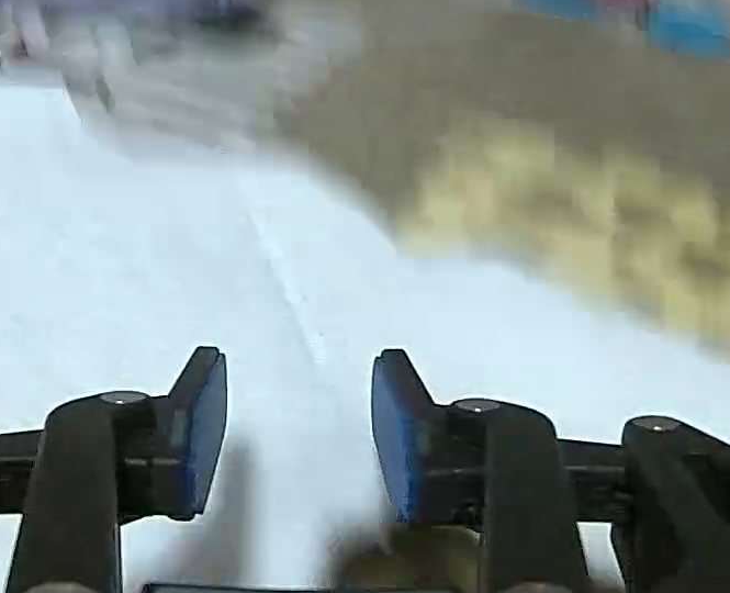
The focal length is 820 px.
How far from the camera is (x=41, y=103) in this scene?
1.035 feet

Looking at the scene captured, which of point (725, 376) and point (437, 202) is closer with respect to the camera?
point (725, 376)

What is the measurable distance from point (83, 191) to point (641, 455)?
0.229 metres

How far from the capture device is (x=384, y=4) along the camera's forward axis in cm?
52.8

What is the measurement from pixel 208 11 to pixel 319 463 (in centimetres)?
33.2

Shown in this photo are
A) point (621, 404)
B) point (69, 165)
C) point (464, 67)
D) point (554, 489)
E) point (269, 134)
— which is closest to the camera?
point (554, 489)

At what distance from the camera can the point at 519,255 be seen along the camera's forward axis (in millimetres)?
304

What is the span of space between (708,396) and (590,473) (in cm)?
15.8

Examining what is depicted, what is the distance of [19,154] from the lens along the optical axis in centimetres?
28.3

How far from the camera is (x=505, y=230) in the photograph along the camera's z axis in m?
0.316

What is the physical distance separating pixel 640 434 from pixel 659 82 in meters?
0.436

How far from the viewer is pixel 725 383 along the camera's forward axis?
0.772ft

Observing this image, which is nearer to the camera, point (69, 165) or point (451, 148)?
point (69, 165)

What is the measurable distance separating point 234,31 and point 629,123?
22.8 centimetres

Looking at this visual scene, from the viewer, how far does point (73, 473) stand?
8.0 centimetres

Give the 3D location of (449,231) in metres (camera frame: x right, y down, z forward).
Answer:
(0.032, -0.025, 0.311)

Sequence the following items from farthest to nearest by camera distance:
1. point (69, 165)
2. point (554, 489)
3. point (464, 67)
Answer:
point (464, 67)
point (69, 165)
point (554, 489)

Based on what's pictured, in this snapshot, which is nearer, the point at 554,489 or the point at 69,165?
the point at 554,489

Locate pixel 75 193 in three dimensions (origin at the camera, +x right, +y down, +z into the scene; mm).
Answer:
(-100, -34, 269)

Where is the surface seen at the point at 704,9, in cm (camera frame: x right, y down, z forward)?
(30.3, -24.0, 64.3)

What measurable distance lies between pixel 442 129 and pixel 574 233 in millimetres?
93

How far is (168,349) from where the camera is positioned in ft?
0.705

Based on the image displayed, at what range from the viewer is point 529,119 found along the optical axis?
1.325 ft
